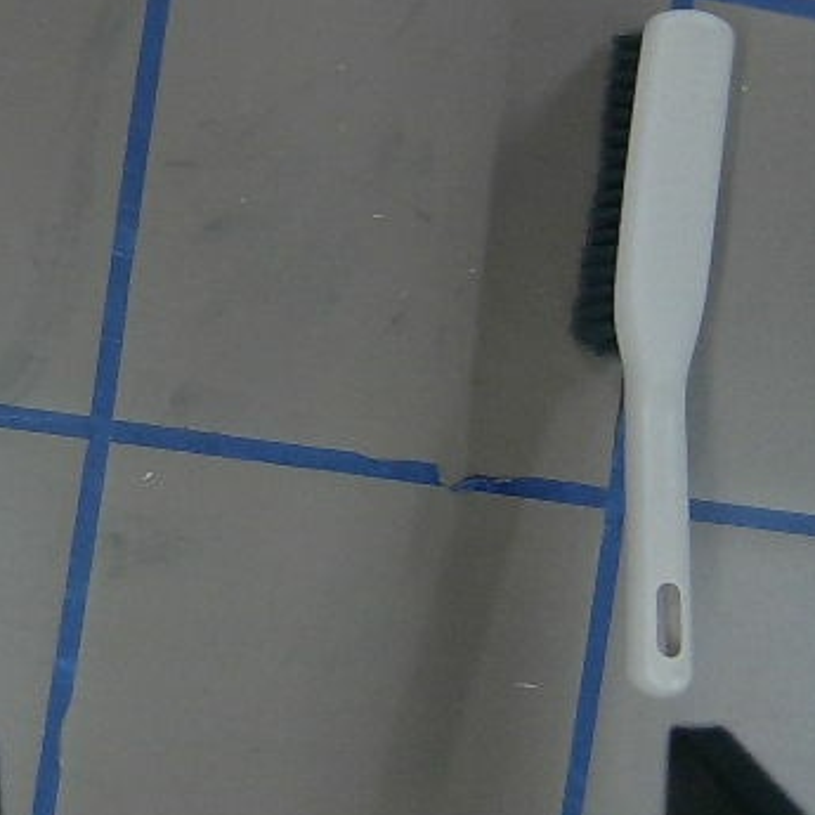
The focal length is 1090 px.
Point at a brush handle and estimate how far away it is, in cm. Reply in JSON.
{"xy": [679, 116], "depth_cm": 46.6}
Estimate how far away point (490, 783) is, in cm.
49.6
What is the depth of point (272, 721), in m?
0.49
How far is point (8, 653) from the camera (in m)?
0.48
